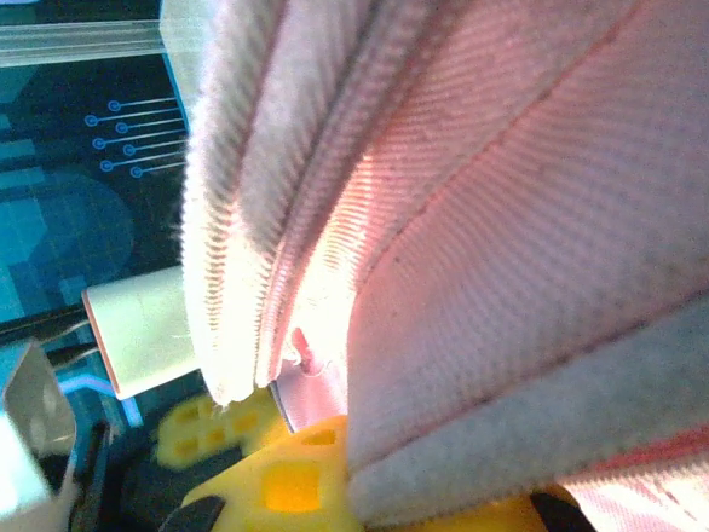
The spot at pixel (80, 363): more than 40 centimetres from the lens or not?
yes
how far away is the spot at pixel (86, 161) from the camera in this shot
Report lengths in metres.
Somewhere near 0.737 metres.
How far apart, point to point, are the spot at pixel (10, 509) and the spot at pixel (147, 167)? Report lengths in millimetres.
It comes to 703 millimetres.
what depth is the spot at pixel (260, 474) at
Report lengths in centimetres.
Depth: 6.9 centimetres.
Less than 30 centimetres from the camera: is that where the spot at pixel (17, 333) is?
no
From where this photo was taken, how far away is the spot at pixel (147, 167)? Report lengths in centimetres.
77.3 centimetres.
